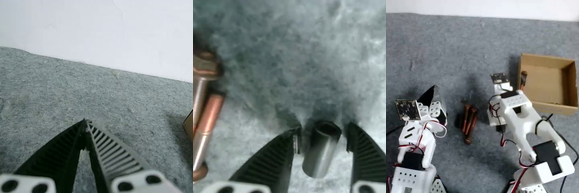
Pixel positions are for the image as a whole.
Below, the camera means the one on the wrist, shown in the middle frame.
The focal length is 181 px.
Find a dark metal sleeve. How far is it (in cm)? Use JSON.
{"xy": [322, 149], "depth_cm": 10.3}
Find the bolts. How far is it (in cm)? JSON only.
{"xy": [208, 119], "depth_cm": 10.6}
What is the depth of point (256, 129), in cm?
11.4
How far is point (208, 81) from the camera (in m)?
0.097
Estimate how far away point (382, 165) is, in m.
0.087
